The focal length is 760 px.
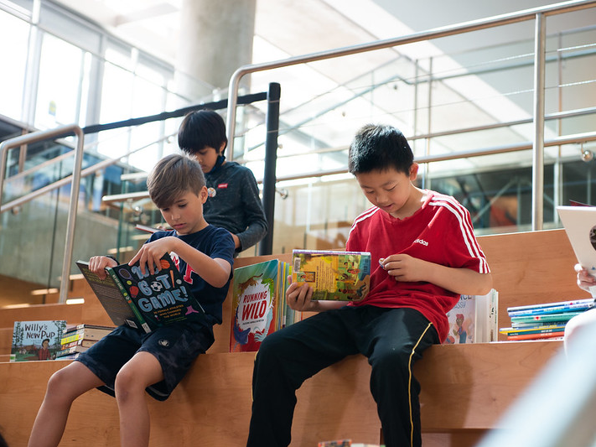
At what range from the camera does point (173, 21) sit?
10296 millimetres

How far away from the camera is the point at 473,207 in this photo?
6.30 metres

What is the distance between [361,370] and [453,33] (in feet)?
5.36

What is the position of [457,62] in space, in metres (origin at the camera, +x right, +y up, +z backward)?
(1.76, 1.77, -8.40)

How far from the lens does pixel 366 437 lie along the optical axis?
1.95 meters

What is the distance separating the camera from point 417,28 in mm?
8899

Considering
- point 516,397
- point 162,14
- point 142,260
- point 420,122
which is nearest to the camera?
point 516,397

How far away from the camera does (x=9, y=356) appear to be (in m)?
3.12

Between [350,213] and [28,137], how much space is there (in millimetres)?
2164

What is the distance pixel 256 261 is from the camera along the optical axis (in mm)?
2932

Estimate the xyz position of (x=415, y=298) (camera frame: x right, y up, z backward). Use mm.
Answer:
(310, -197, -2014)

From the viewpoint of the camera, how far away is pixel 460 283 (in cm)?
200

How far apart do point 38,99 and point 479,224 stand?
3.74 metres

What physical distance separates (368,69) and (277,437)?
30.8ft

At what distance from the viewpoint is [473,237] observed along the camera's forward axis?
2.08m

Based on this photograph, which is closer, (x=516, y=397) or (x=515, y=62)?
(x=516, y=397)

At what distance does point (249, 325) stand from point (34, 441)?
0.72m

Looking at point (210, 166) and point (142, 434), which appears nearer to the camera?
point (142, 434)

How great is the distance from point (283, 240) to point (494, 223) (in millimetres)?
2382

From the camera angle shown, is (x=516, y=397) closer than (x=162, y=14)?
Yes

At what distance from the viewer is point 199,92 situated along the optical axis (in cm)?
704

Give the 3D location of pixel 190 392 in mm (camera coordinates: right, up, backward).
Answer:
(-326, -513, -2330)

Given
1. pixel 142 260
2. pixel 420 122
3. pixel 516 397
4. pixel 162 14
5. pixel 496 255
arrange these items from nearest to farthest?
pixel 516 397
pixel 142 260
pixel 496 255
pixel 420 122
pixel 162 14
